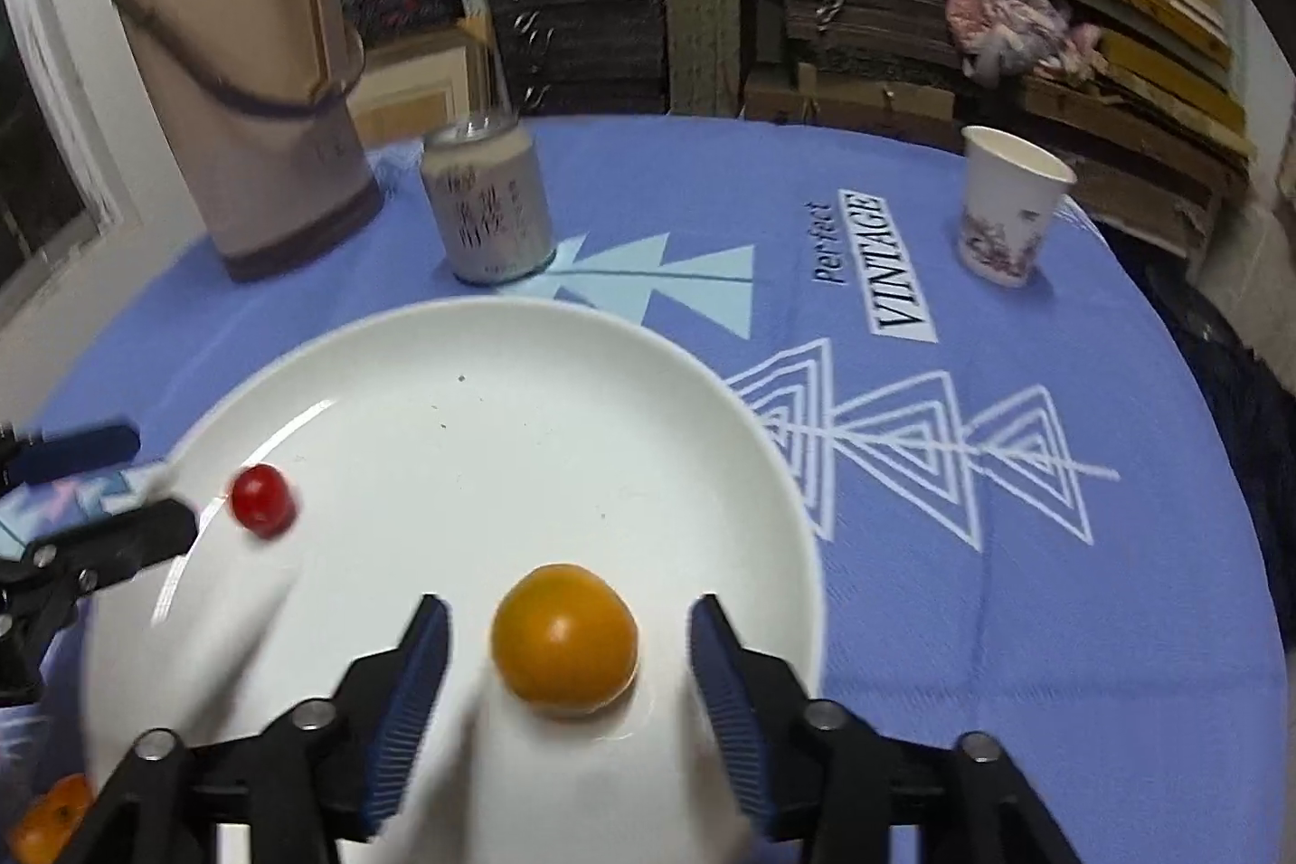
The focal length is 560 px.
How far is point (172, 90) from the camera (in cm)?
25.0
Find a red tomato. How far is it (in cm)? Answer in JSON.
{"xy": [261, 501], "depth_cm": 18.9}
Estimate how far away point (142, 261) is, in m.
1.001
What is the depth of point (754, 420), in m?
0.163
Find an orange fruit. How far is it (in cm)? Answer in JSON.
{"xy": [563, 636], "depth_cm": 12.6}
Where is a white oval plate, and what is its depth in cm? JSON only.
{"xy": [458, 444], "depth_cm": 21.6}
